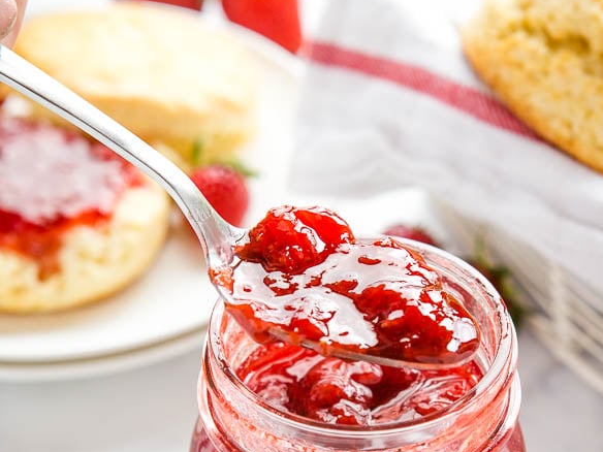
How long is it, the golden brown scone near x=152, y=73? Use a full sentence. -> Measured along its longest side, the golden brown scone near x=152, y=73 is about 6.9 cm.
